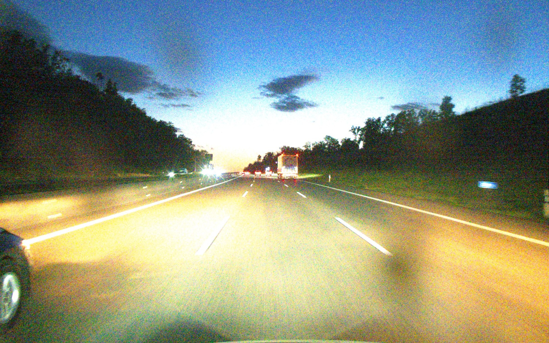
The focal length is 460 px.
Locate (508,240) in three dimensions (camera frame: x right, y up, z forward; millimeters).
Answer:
(4796, -1433, 9637)

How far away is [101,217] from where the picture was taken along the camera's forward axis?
1364cm

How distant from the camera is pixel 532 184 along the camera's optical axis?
2385cm

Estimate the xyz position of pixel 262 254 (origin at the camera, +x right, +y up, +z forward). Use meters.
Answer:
(-0.29, -1.40, 7.92)

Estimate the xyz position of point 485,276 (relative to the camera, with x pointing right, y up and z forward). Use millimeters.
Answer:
(2894, -1442, 6465)

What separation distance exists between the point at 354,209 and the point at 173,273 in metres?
11.2

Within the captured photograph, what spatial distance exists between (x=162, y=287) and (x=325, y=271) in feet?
7.85

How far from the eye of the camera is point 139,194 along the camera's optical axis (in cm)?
2209

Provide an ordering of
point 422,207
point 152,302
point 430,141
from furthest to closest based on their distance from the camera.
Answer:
point 430,141 → point 422,207 → point 152,302

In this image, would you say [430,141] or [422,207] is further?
[430,141]

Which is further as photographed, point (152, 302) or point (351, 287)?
point (351, 287)

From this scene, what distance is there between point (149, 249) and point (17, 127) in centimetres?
5733

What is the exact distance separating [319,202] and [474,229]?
8.99 m

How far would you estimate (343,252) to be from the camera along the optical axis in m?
8.24

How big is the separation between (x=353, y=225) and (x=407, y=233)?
1.74 m

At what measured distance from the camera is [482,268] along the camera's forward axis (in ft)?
23.0

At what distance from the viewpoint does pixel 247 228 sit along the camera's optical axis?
11.3 metres

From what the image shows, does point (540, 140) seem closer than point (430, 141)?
Yes

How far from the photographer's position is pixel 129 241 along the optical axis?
30.5ft

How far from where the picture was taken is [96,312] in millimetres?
4809

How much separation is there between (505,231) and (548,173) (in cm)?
1609

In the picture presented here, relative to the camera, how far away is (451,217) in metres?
14.1

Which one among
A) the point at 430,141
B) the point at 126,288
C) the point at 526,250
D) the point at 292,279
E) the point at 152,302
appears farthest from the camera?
the point at 430,141
